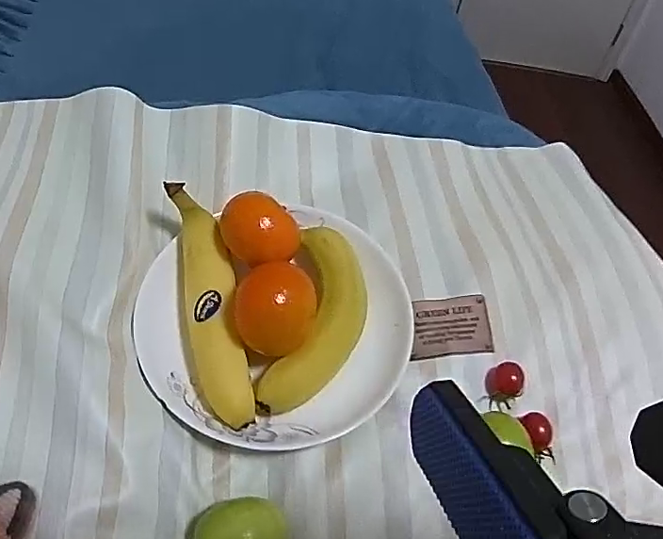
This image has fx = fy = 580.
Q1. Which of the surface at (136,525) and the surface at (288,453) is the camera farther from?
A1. the surface at (288,453)

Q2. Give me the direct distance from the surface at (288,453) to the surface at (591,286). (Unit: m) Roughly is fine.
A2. 0.29 m

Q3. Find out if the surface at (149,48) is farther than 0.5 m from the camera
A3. yes

